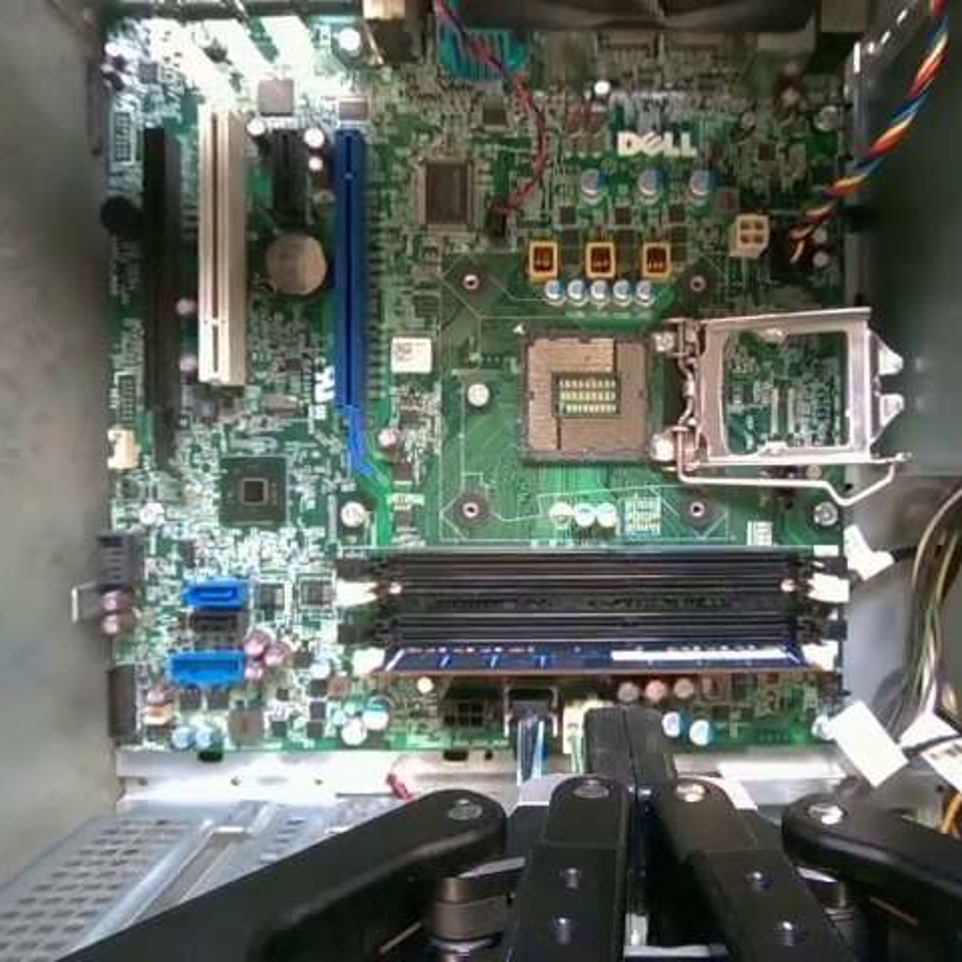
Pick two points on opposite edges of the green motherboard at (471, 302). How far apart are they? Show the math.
True size ≈ 22.8 cm
Endpoints: (468, 748), (474, 55)
Size in pixels = √((474 - 468)² + (748 - 55)²) = 693 px
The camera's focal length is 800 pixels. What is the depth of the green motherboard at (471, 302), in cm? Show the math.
Distance = focal length × true size / size in pixels = 800 × 22.8 / 693 = 26.3 cm
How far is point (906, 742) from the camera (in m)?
0.239
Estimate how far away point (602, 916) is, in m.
0.081
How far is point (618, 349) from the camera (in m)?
0.263
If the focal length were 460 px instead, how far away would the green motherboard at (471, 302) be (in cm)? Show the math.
Distance = focal length × true size / size in pixels = 460 × 22.8 / 693 = 15.1 cm
